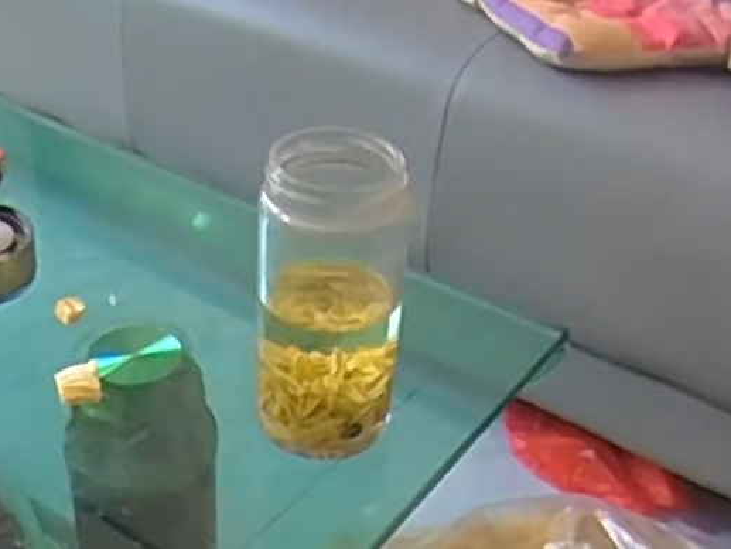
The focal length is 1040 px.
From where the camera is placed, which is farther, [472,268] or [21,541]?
[472,268]

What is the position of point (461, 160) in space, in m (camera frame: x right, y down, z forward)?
(0.087, -0.104, 0.955)

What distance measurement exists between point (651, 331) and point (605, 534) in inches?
7.28

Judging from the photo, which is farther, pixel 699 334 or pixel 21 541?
pixel 699 334

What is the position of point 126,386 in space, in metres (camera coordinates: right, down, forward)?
(-0.132, 0.062, 0.571)

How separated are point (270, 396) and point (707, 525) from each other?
719 millimetres

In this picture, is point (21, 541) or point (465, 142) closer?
point (21, 541)

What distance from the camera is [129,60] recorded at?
1144 mm

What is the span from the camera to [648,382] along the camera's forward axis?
0.97m

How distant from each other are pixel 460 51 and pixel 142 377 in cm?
51.2

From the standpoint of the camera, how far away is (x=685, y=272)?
0.90 metres

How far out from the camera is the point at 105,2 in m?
1.12

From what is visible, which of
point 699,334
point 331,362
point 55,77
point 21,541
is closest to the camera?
point 331,362

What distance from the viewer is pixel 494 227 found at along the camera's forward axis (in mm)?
971

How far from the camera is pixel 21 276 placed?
612 millimetres

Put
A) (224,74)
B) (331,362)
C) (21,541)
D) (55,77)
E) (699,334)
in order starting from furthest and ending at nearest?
(55,77)
(224,74)
(699,334)
(21,541)
(331,362)

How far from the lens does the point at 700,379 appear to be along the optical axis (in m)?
0.93

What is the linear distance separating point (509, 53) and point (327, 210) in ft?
1.74

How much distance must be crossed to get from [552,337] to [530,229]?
1.086 feet

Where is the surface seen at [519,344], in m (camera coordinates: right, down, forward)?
(0.095, 0.043, 0.650)

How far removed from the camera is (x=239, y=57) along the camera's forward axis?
3.492 feet

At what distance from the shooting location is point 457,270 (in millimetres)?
1001

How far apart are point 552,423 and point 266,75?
1.549 feet
